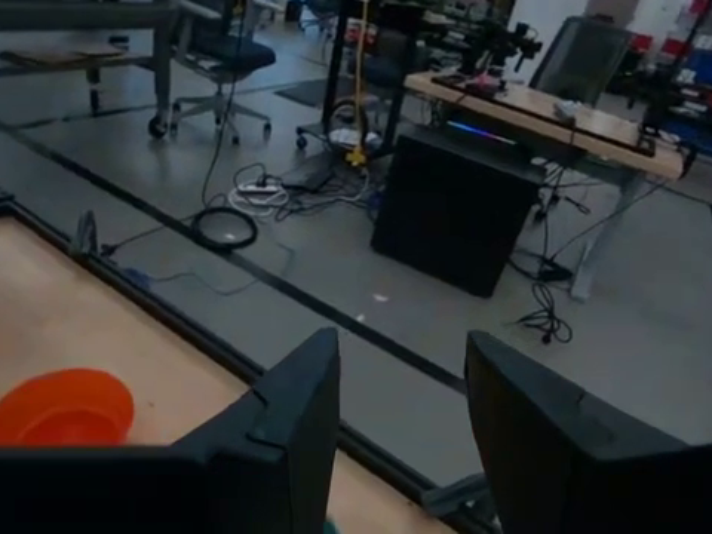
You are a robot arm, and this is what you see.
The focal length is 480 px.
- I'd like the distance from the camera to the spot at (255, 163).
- 293.1 centimeters
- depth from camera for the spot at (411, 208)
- 218.6 centimeters
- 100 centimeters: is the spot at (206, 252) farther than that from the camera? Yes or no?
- yes
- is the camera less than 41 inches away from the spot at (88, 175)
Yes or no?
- no
